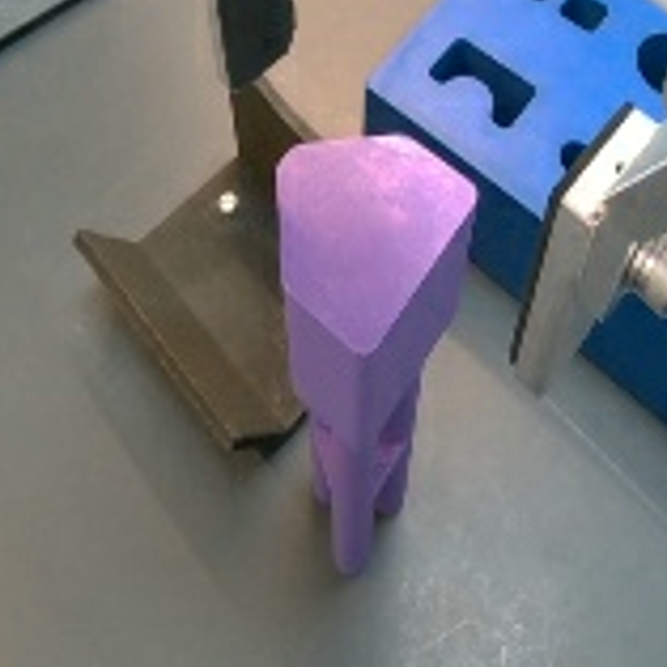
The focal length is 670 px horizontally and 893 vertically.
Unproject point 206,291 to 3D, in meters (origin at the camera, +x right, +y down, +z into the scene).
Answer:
(-0.065, -0.017, 0.343)

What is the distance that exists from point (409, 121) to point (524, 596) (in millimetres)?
178

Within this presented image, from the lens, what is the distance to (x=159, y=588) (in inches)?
11.27

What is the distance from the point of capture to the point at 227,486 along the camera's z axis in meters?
0.30

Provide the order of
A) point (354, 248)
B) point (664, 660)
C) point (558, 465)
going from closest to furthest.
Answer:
point (354, 248), point (664, 660), point (558, 465)

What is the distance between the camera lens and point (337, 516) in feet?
0.83

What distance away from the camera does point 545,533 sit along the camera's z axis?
0.959 feet

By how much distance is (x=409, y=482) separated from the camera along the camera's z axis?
304mm

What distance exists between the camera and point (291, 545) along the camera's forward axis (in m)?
0.29

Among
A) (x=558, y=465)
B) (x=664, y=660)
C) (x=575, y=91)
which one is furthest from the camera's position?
(x=575, y=91)

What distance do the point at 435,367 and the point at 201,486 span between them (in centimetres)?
12.0

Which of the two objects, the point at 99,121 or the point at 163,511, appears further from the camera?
the point at 99,121

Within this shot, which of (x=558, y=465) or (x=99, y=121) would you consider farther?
(x=99, y=121)

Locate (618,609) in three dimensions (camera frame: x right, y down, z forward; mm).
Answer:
(121, 88, 278)

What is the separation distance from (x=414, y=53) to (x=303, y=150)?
0.623ft

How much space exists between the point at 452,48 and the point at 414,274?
0.22 meters

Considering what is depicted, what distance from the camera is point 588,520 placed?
294mm

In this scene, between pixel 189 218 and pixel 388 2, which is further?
pixel 388 2

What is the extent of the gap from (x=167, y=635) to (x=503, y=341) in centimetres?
18.8

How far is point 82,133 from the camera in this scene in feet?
1.31

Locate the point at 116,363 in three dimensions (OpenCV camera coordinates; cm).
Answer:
(-10.8, 1.1, 33.3)

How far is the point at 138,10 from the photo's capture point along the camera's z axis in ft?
1.47

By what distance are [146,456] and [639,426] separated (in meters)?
0.23
